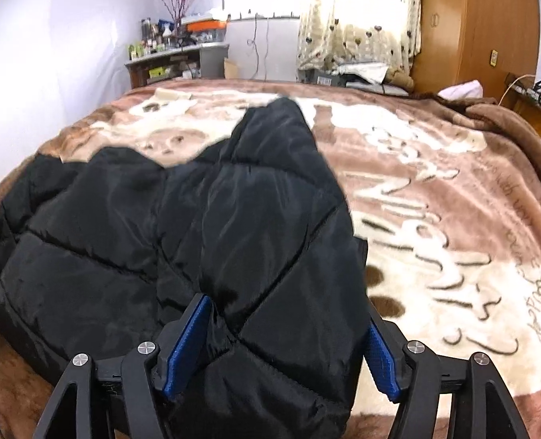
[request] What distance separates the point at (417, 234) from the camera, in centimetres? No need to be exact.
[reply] 34 cm
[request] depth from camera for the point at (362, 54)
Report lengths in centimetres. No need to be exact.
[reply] 149 cm
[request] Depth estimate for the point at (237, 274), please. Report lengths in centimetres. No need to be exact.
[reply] 12 cm
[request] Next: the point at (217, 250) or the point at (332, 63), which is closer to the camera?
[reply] the point at (217, 250)
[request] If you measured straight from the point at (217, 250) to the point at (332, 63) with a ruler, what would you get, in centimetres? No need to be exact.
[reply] 193 cm
